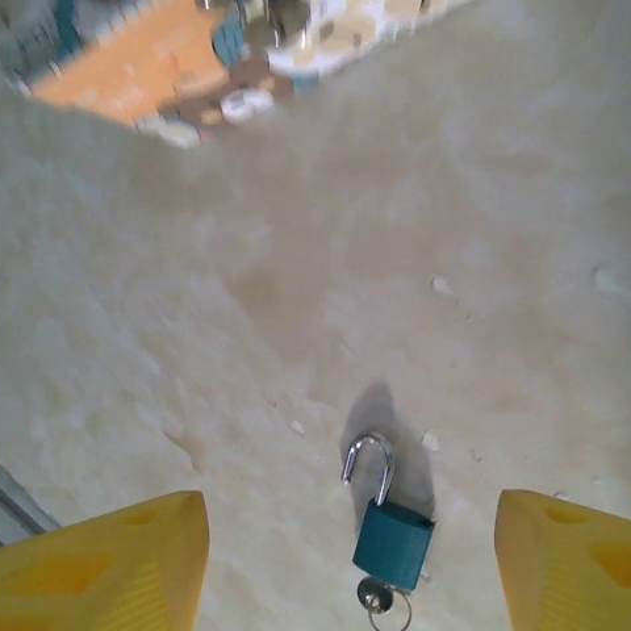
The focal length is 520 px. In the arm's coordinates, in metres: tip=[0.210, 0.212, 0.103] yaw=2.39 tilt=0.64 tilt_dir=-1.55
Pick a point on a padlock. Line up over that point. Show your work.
Padlock: at (391, 537)
Where the gripper would land: (475, 423)
Offset right in the picture ≈ -0.027 m
Offset up in the picture ≈ -0.042 m
Picture right, in the arm's axes = (cos(yaw), sin(yaw)) = (cos(2.39), sin(2.39)) = (-0.731, 0.683)
Picture up, in the arm's axes = (-sin(yaw), cos(yaw)) = (-0.683, -0.731)
Move = offset right · picture right + offset up · picture up = -0.027 · (-0.731, 0.683) + (-0.042) · (-0.683, -0.731) = (0.048, 0.012) m
New position = tip + move = (0.210, 0.212) + (0.048, 0.012) = (0.258, 0.224) m
Distance to move = √(0.048² + 0.012²) = 0.049 m
Already lined up (within 0.02 m)? 0.049 ≥ 0.02, so no
